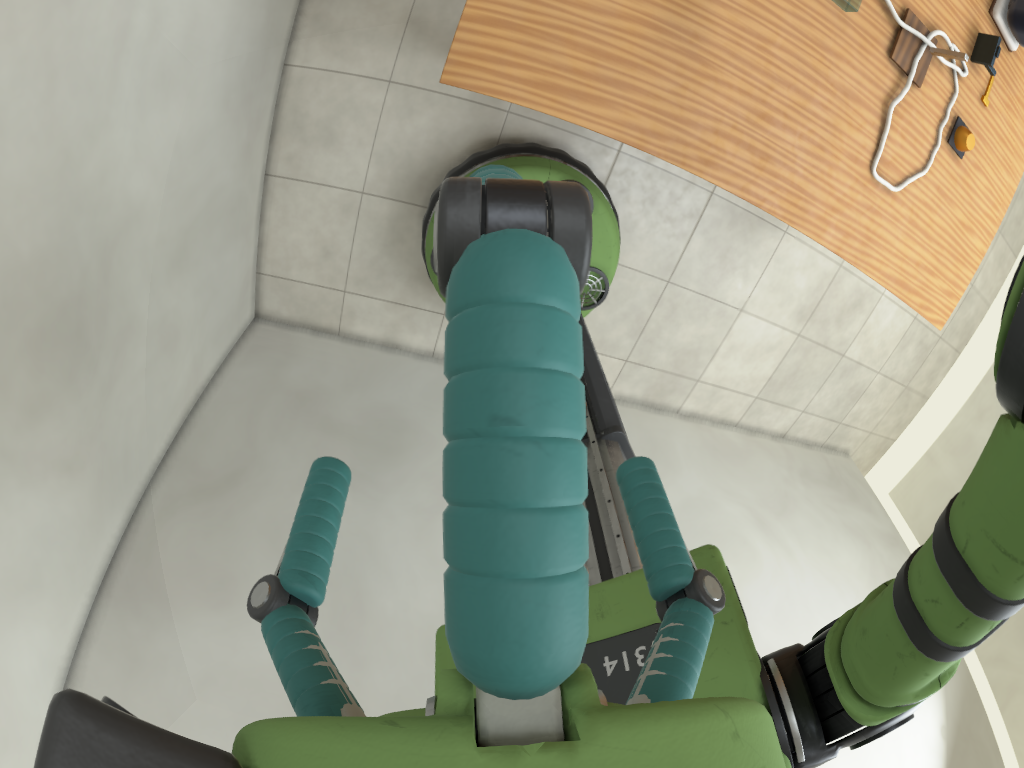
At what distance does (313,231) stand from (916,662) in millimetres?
1587

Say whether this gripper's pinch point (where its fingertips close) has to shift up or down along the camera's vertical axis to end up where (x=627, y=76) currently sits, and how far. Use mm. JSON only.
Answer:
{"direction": "up", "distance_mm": 435}

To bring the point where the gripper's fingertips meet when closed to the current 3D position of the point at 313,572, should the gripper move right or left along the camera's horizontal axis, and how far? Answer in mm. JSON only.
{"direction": "left", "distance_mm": 45}

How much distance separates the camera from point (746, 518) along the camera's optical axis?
4.927 feet

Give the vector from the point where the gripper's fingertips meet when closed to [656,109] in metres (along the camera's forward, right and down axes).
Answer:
(0.441, 0.216, -0.401)

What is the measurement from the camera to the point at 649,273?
1512 mm

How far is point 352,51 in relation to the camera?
1016 mm

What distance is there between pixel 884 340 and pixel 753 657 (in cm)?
224.3

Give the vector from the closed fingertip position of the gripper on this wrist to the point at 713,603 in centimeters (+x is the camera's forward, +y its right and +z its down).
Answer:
(-2.4, 6.1, 5.4)

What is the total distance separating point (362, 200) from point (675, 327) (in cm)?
117.2

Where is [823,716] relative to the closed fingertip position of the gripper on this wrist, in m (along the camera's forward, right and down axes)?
(0.089, 0.229, 0.233)

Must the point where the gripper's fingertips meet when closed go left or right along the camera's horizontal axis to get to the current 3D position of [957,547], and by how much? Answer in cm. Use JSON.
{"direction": "right", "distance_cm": 18.9}

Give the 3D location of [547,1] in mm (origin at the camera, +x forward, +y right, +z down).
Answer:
(473, 47, -507)

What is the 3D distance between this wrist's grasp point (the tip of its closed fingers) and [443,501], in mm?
1102

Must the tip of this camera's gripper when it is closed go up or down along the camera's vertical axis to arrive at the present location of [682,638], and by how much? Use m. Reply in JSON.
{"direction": "down", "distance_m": 0.056}

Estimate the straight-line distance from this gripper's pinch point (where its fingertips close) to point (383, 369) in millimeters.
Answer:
1450

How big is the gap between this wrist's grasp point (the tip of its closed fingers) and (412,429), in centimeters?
125.5

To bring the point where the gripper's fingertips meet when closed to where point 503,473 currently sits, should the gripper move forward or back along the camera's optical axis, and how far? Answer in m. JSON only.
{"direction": "back", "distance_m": 0.093}

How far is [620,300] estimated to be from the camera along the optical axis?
1571 millimetres

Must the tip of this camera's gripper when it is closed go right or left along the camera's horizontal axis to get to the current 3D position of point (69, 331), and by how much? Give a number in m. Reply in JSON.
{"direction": "left", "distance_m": 0.707}
